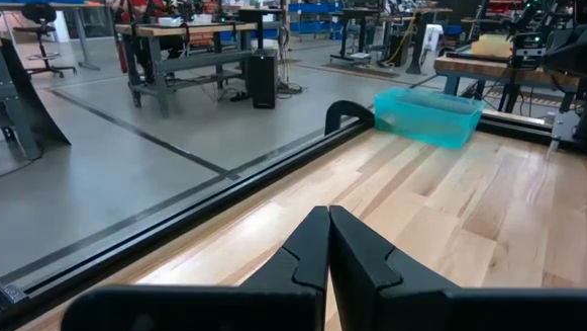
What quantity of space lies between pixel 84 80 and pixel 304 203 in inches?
198.81

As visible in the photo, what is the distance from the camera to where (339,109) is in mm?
684

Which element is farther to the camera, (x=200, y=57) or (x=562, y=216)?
(x=200, y=57)

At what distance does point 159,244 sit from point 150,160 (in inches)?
91.84

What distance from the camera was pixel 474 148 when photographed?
1.934 feet

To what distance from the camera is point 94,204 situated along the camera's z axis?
1.948 meters

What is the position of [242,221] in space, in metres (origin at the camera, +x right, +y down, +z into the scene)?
(-0.058, 0.065, 0.383)

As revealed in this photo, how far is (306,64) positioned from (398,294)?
5778 mm

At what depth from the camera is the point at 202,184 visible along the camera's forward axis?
2.162 m

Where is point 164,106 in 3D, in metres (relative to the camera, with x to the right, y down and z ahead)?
(-1.340, -0.609, 3.421)

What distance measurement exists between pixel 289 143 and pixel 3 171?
2048 millimetres

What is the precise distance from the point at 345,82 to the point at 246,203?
450.7 centimetres

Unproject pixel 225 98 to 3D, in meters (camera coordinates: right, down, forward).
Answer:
(-0.818, -0.810, 3.992)

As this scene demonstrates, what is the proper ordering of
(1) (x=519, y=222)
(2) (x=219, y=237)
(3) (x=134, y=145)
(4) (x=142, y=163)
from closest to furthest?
(2) (x=219, y=237) → (1) (x=519, y=222) → (4) (x=142, y=163) → (3) (x=134, y=145)

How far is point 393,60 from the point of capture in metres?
5.360

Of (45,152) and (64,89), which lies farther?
(64,89)

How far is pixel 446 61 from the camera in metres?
1.606

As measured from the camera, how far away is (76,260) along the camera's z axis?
304 mm

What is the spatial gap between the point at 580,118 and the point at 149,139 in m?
2.873

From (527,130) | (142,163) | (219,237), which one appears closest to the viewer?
(219,237)

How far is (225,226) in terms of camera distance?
373 mm

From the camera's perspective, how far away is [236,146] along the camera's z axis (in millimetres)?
2713

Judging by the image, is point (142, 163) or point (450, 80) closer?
point (450, 80)
